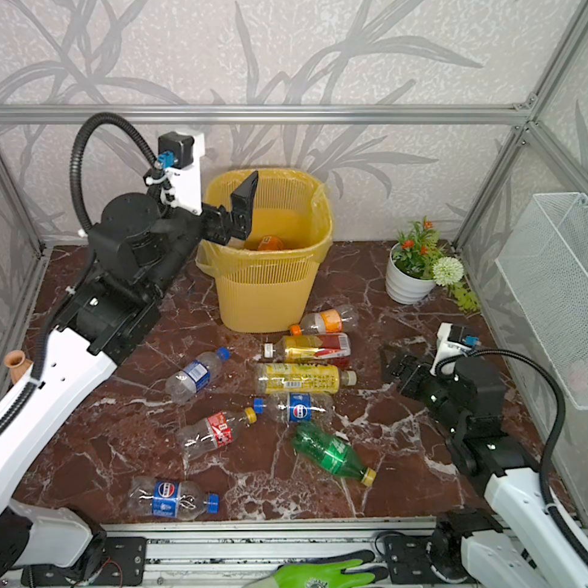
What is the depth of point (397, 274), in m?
1.02
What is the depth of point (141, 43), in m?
0.87
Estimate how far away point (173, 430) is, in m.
0.90
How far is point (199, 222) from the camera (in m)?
0.53
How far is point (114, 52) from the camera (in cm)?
88.1
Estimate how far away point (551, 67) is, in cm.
88.7
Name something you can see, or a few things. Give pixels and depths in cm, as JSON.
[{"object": "Pepsi bottle", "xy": [289, 407], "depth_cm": 87.3}, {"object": "green plastic bottle", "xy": [334, 453], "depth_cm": 81.1}, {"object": "clear bottle blue cap", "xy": [194, 376], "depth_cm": 91.6}, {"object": "potted artificial flower plant", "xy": [420, 260], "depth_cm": 100.0}]
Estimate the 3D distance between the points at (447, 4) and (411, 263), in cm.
51.9
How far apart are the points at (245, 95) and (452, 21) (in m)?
0.42
